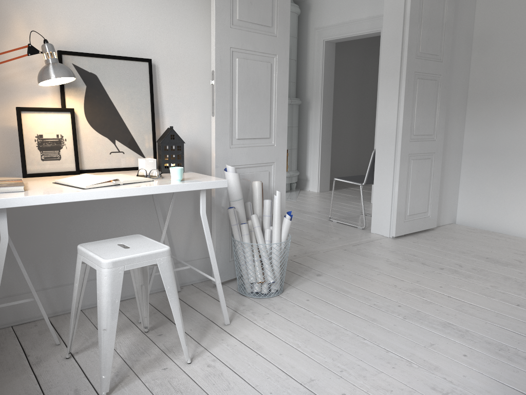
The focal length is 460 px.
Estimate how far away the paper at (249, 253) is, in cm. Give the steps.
Opposite edges: (243, 223), (253, 283)
True size ≈ 36.9 cm
Apparent size = √((253 - 243)² + (283 - 223)²) = 61 px
Distance from the camera = focal length · true size / apparent size = 460 · 36.9 / 61 = 278.3 cm
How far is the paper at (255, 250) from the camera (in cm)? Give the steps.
Opposite edges: (247, 220), (262, 288)
True size ≈ 43.2 cm
Apparent size = √((262 - 247)² + (288 - 220)²) = 70 px
Distance from the camera = focal length · true size / apparent size = 460 · 43.2 / 70 = 283.9 cm
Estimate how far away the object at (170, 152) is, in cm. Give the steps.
Opposite edges: (169, 126), (169, 172)
True size ≈ 24.8 cm
Apparent size = 172 - 126 = 46 px
Distance from the camera = focal length · true size / apparent size = 460 · 24.8 / 46 = 248.0 cm
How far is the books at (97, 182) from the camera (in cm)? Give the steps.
Opposite edges: (54, 181), (151, 181)
True size ≈ 43.9 cm
Apparent size = 151 - 54 = 97 px
Distance from the camera = focal length · true size / apparent size = 460 · 43.9 / 97 = 208.2 cm
